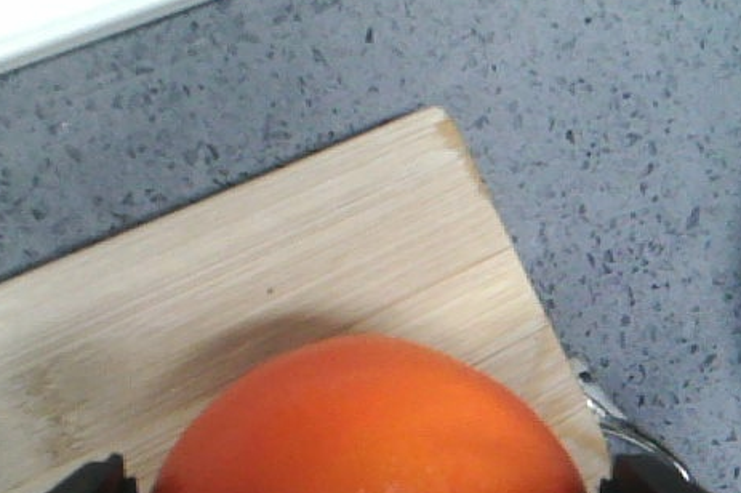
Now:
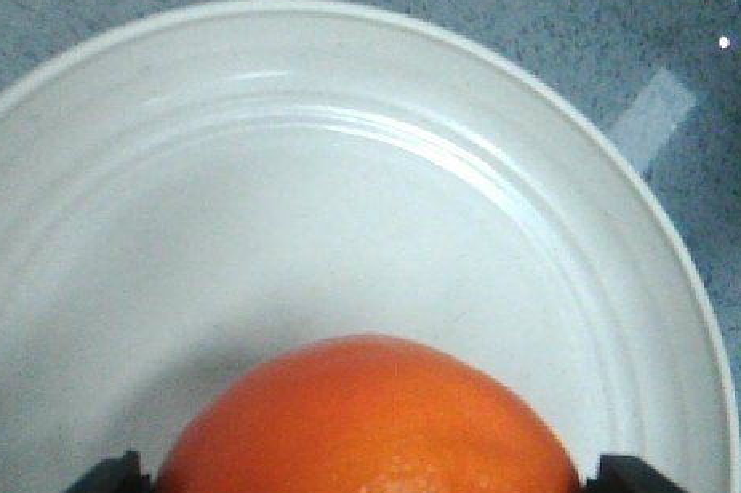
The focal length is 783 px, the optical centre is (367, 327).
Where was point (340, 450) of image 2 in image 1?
moved
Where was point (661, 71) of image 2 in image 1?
out of view
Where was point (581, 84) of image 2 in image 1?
out of view
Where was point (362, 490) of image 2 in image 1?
moved
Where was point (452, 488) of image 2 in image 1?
moved
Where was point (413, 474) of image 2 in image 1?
moved
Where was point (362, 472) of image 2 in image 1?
moved
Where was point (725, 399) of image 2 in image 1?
out of view
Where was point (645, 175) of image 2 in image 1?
out of view
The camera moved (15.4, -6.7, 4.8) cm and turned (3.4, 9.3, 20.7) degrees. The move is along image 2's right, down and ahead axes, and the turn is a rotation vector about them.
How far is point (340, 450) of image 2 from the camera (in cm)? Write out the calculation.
Same point in image 1: it moved, so can't triangulate
Depth by eye ≈ 9.9 cm
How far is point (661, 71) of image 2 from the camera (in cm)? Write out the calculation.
Same point in image 1: out of view, so can't triangulate
Depth by eye ≈ 25.7 cm
